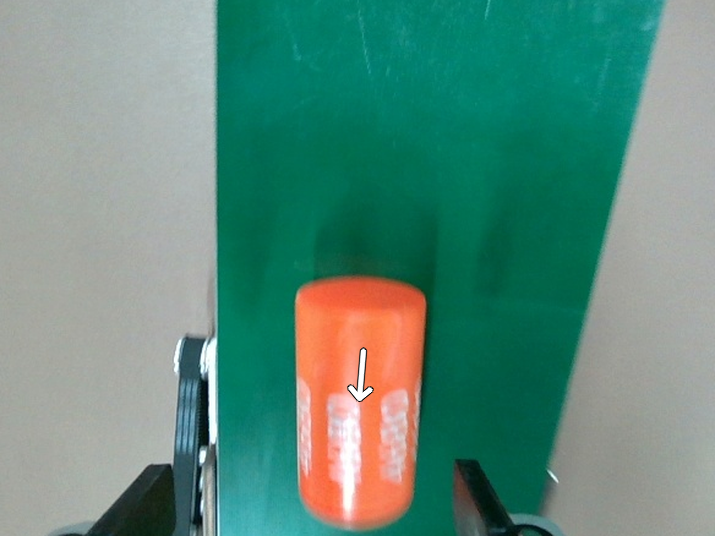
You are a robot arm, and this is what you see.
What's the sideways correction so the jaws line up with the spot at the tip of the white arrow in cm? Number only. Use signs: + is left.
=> -1.5
